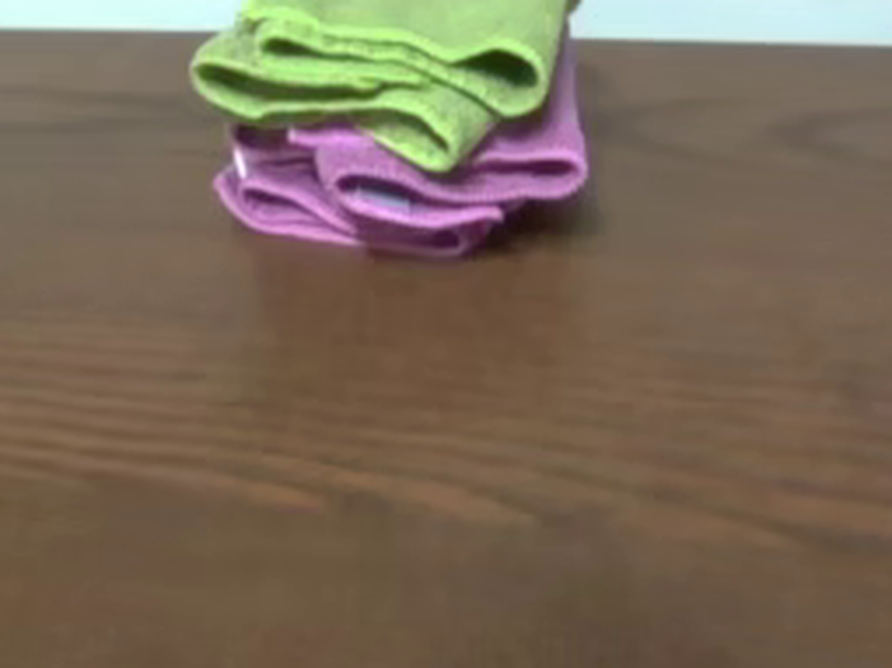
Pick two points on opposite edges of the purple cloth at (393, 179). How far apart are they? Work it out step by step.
True span ~ 13.7 cm
Edge pixels: (240, 218), (583, 133)
Apparent span = sqrt((583 - 240)**2 + (218 - 133)**2) = 353 px
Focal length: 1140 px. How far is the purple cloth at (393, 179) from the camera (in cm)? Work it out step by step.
Distance = focal length * true span / apparent span = 1140 * 13.7 / 353 = 44.2 cm
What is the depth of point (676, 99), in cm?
53.5
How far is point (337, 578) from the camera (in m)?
0.313
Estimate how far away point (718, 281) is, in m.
0.418
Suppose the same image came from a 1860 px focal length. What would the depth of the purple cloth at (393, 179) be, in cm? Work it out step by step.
Distance = focal length * true span / apparent span = 1860 * 13.7 / 353 = 72.2 cm
